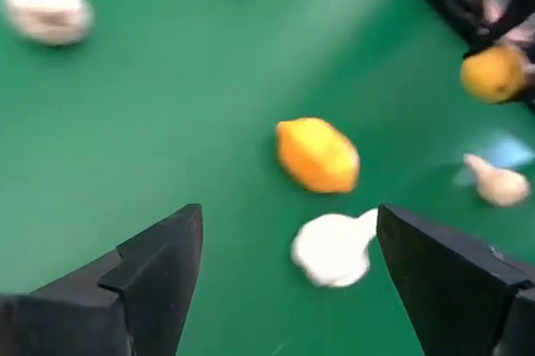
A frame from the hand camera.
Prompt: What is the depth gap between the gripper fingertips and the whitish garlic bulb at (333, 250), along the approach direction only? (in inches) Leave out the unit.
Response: 5.1

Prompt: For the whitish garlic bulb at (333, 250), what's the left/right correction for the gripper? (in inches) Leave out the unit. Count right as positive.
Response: +1.8

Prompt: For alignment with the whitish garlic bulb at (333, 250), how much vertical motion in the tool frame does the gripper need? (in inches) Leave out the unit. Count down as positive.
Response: +3.7

